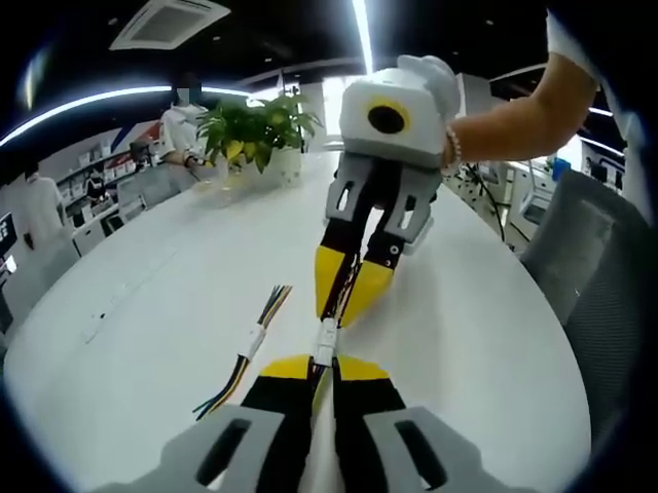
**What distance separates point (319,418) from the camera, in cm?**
11.0 centimetres, roughly.

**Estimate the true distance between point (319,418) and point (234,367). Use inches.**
Just about 3.1 inches.

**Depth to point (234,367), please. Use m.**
Close to 0.144 metres.

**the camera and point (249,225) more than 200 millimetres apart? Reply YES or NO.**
YES

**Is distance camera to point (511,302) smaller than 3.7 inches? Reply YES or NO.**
NO

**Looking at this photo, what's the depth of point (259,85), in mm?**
The camera is 4228 millimetres from point (259,85).

